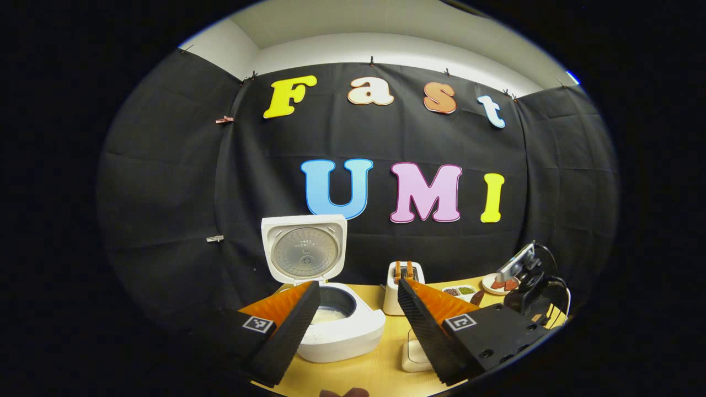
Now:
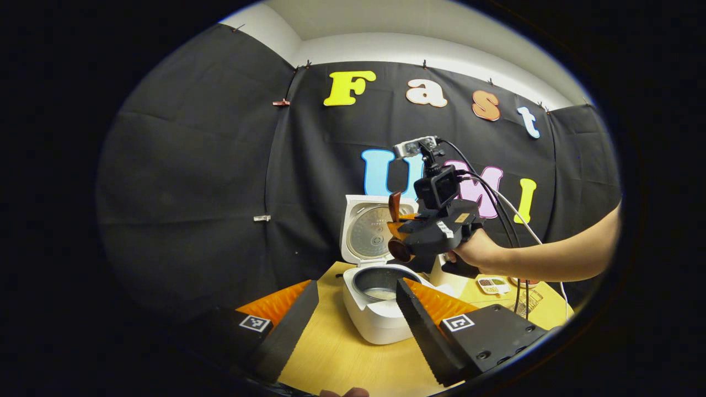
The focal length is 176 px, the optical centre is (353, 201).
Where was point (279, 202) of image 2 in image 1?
[230, 221]
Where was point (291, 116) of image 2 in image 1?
[234, 132]
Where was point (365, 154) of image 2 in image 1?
[304, 166]
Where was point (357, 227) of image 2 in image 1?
[279, 250]
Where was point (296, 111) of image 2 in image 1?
[239, 127]
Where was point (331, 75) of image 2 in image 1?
[272, 84]
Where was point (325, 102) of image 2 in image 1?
[265, 115]
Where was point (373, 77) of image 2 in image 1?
[313, 81]
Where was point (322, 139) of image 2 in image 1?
[262, 153]
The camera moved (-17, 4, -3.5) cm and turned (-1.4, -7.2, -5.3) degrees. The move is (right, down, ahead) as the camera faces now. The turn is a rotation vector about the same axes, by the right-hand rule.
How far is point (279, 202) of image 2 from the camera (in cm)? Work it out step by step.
Match in image 1: (230, 221)
Lens distortion: too large to triangulate
Estimated depth: about 89.4 cm
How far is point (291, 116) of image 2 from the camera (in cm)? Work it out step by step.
Match in image 1: (234, 132)
Lens distortion: too large to triangulate
Estimated depth: about 86.6 cm
